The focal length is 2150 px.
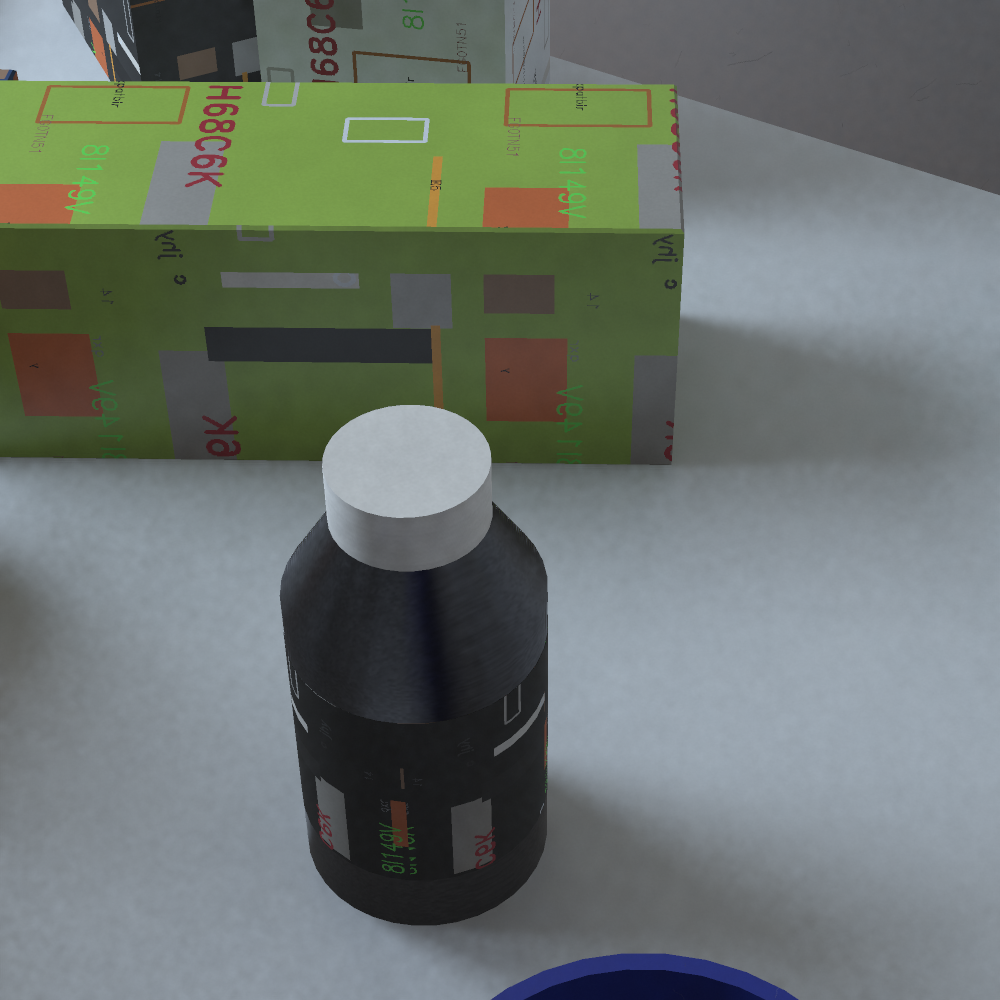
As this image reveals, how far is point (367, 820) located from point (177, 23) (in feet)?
0.957

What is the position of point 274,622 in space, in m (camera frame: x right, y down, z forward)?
(-0.052, 0.028, 0.496)

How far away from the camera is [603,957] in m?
0.330

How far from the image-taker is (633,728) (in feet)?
1.546

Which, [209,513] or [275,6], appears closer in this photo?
[209,513]

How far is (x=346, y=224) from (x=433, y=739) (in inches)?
5.63

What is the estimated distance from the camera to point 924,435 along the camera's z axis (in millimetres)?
541

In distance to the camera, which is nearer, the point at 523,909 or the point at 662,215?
the point at 523,909

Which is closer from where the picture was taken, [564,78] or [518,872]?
[518,872]

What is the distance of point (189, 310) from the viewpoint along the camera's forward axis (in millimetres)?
504

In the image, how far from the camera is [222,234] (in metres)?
0.489

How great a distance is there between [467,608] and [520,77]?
0.858 ft

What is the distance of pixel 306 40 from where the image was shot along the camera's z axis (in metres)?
0.585

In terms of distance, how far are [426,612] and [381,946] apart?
8.5 centimetres

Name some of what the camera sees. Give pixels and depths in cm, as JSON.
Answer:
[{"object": "bottle", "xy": [418, 674], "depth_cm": 38.4}]

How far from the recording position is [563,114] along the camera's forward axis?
520 mm

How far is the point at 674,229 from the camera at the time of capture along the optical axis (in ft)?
1.592

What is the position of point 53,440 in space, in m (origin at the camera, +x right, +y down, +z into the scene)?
(-0.111, -0.015, 0.534)
